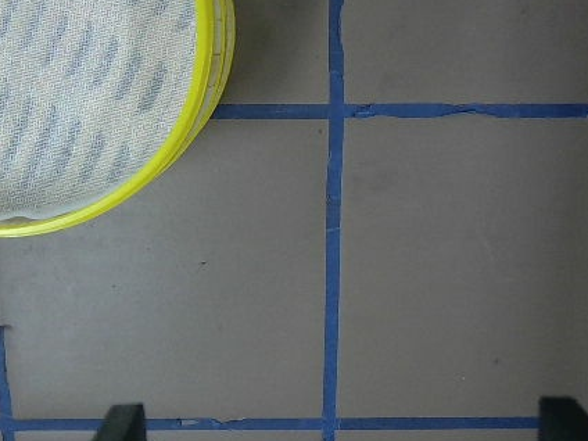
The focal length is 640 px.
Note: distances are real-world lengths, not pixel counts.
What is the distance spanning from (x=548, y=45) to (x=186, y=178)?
0.261 metres

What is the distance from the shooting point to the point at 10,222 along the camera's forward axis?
1.119 feet

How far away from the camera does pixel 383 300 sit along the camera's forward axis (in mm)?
473

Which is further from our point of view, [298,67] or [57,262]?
[57,262]

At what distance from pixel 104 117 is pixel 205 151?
0.337 ft

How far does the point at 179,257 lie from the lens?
1.511 ft

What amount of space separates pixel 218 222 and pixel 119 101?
0.438 ft

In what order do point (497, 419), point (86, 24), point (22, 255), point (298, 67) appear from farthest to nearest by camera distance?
point (497, 419) → point (22, 255) → point (298, 67) → point (86, 24)

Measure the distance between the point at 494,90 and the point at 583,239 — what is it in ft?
0.417

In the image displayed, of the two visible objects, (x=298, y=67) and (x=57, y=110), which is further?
(x=298, y=67)

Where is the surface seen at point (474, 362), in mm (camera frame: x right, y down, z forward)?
(135, 106, 487)

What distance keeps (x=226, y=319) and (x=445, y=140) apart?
0.663ft

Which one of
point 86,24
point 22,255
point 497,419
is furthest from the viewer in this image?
point 497,419

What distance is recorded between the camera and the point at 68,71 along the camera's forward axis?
0.342 m

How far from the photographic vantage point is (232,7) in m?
0.401

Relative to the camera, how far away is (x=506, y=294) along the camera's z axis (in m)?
0.474

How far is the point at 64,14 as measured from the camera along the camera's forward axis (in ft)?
1.097

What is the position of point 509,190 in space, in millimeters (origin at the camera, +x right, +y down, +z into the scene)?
(152, -21, 454)

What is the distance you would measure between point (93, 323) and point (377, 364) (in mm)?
211

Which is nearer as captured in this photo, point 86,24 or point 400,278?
point 86,24

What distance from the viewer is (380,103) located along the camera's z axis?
17.15 inches

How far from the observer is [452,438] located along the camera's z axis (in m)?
0.504

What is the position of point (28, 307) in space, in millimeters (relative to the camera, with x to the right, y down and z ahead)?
(-192, 62, 467)
